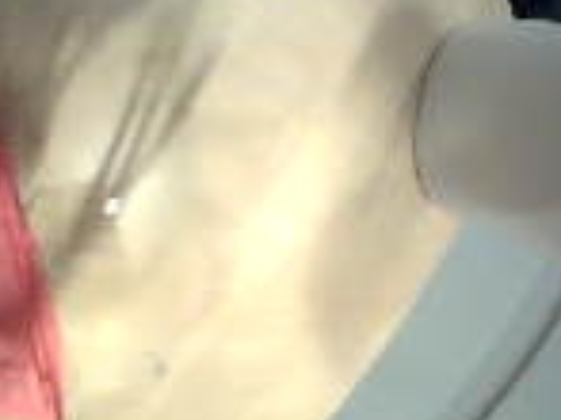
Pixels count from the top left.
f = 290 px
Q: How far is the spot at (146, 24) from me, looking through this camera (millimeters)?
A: 92 mm
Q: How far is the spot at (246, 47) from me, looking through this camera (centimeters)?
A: 11.4 cm
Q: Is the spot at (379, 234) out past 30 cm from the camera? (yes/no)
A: No
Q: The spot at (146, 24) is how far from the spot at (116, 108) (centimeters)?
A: 3.4 cm
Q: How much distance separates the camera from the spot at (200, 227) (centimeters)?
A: 13.5 cm
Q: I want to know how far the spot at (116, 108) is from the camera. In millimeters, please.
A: 99 mm
